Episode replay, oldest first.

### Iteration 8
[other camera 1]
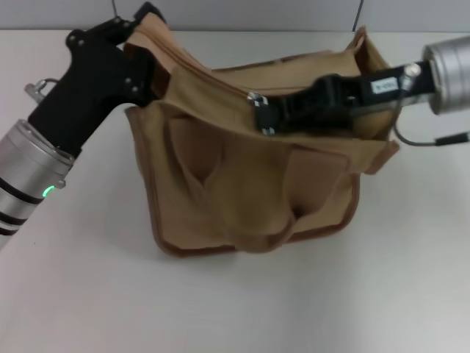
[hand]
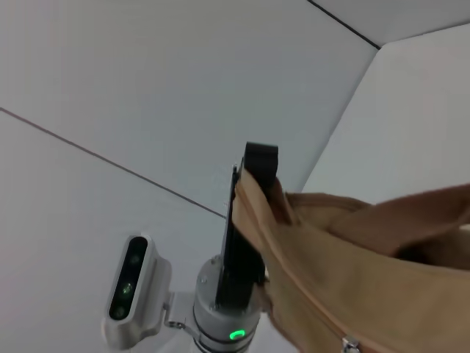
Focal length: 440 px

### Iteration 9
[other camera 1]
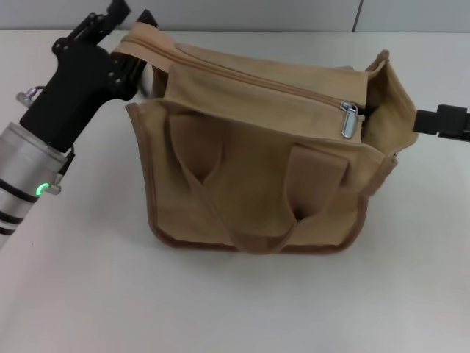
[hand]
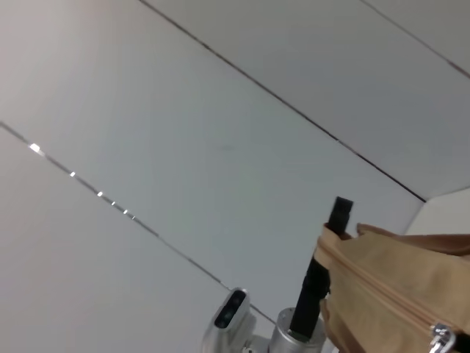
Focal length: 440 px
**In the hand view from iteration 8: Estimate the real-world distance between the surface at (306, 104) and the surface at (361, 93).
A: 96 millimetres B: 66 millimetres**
A

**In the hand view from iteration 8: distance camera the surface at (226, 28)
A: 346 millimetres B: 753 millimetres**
B

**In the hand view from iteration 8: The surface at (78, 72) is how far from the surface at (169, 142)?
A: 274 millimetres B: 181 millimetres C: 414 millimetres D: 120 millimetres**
B

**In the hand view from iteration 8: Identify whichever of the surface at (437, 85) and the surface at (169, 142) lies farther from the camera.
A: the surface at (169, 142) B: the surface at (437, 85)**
A

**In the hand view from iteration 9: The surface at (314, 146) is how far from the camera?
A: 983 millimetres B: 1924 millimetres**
A

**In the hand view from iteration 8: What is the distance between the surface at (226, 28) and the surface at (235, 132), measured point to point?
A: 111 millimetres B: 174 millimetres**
B

